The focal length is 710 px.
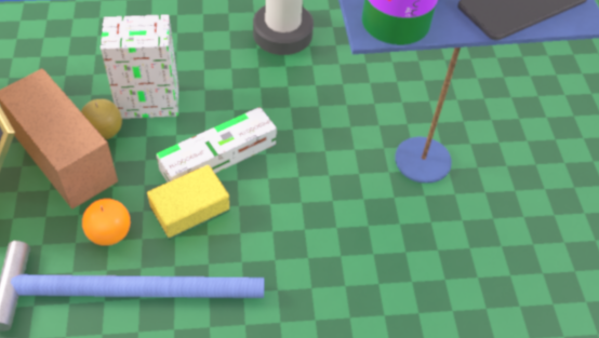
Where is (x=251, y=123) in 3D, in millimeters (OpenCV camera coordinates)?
(-69, -65, 1025)

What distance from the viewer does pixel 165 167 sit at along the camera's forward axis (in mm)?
974

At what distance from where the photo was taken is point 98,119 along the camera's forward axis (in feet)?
3.292

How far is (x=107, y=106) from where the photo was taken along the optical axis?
1.015 m

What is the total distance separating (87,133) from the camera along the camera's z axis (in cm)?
93.7

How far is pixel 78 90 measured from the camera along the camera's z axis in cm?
110.0

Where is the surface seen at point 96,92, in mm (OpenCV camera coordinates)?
(-315, -119, 1099)

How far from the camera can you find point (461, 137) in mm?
1079

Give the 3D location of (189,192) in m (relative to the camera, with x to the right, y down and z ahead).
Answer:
(-0.146, 0.032, 0.951)

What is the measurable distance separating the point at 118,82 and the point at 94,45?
7.38 inches

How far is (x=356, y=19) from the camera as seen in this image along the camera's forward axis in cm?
78.4

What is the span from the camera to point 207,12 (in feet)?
3.988

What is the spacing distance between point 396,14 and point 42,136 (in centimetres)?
49.5

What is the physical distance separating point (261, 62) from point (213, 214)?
30.6 centimetres

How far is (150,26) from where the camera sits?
97.9 cm
